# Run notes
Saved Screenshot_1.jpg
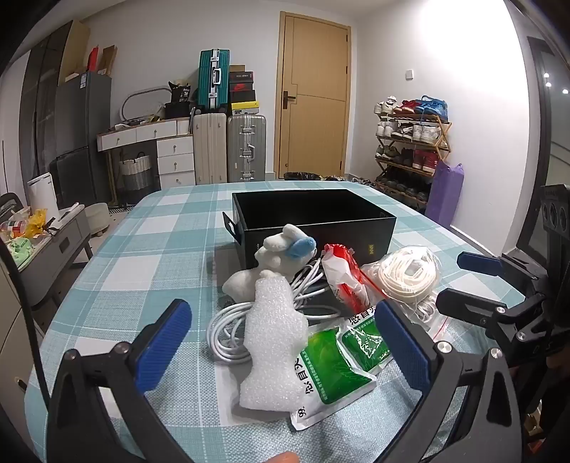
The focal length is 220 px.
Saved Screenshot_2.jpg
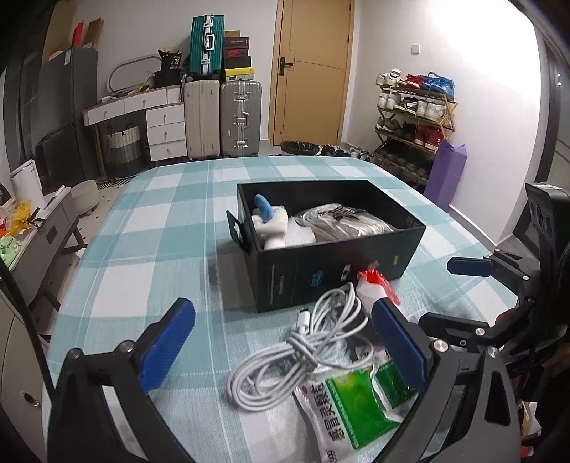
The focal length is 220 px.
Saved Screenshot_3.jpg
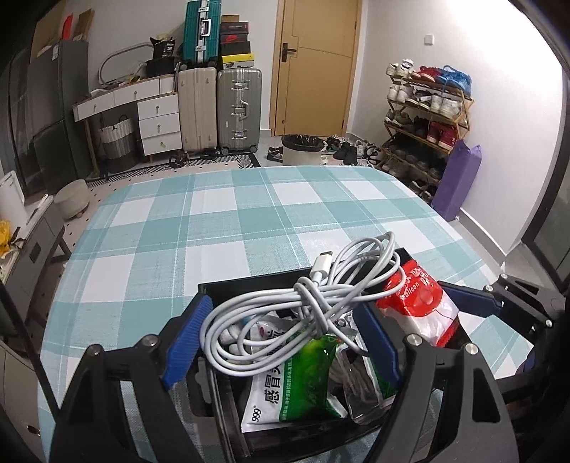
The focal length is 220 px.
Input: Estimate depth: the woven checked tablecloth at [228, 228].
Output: About 29.7 cm.
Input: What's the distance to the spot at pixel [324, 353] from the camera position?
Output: About 11.7 cm.
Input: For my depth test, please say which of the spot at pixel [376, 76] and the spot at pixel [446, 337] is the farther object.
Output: The spot at pixel [376, 76].
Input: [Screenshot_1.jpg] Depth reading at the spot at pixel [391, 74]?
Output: About 153.7 cm.
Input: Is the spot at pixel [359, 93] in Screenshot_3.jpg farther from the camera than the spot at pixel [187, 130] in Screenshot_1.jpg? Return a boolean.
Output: True
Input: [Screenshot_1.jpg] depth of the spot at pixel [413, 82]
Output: About 132.0 cm.
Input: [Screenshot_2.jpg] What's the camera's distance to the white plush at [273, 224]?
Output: About 21.9 cm.
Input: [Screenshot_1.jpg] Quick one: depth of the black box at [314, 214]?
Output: About 32.9 cm.
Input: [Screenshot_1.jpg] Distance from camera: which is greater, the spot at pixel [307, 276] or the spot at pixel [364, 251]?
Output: The spot at pixel [364, 251].
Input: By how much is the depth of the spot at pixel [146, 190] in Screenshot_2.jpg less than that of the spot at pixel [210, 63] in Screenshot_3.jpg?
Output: 83.0 cm.
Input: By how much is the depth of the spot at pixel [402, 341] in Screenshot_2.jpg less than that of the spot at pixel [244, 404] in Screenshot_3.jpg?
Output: 2.8 cm.
